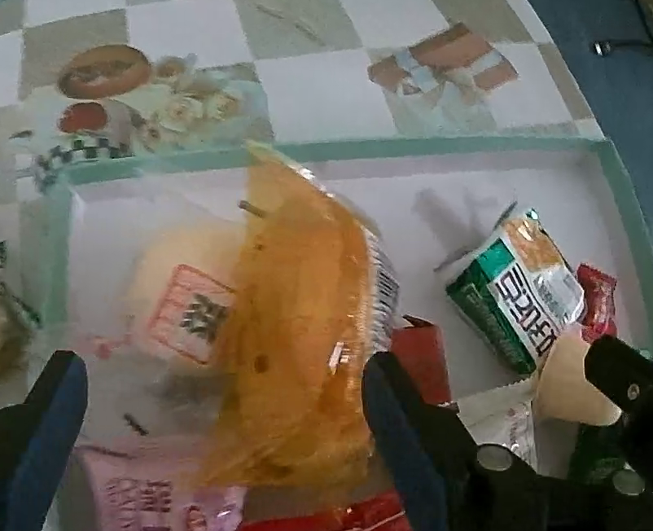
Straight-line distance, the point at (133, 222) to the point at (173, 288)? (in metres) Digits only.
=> 0.065
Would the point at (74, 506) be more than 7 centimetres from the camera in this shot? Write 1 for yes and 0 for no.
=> 1
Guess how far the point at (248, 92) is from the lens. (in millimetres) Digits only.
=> 250
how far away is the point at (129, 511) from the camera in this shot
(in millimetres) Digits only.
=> 140
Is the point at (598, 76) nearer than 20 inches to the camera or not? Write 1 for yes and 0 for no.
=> 1
